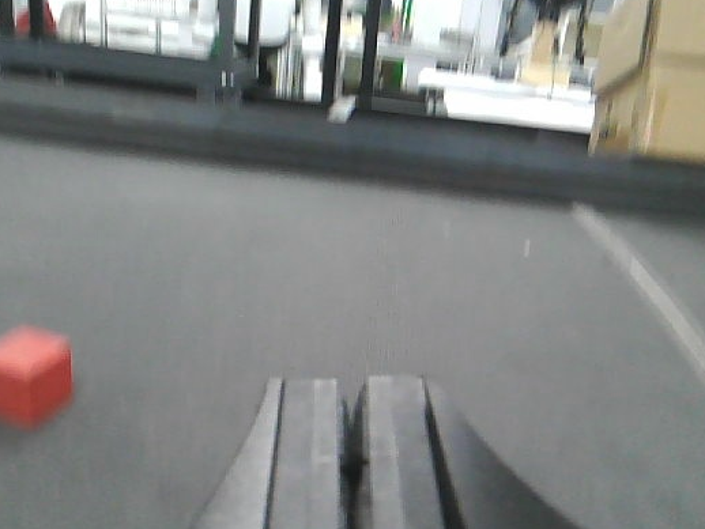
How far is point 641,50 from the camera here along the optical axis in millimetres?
884

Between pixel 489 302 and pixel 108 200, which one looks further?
pixel 108 200

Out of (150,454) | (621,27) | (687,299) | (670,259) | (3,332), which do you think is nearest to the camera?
(150,454)

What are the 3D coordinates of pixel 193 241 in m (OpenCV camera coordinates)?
(-0.160, -0.024, 0.677)

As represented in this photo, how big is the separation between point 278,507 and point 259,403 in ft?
1.171

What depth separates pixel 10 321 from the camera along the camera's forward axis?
492 millimetres

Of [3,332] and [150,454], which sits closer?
[150,454]

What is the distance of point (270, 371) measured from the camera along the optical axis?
46.4 cm

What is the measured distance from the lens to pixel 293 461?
93 mm

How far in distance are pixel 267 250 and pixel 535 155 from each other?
0.458 m

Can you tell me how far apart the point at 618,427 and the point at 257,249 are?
1.223 feet

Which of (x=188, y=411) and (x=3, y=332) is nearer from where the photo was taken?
(x=188, y=411)

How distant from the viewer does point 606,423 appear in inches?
17.56

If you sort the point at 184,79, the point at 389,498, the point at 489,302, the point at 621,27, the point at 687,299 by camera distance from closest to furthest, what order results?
the point at 389,498 → the point at 489,302 → the point at 687,299 → the point at 621,27 → the point at 184,79

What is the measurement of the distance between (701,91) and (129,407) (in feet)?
2.609

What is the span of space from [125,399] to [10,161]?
1.920ft

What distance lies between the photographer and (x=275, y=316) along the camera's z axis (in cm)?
54.3

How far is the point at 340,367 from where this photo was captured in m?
0.480

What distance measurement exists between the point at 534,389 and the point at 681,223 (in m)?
0.547

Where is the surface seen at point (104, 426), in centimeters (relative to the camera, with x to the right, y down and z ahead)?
(-14.2, 9.3, 39.0)

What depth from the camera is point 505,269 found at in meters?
0.685

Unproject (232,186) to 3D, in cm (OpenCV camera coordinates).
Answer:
(-15.5, -10.1, 86.5)

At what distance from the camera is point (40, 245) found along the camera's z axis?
627 millimetres
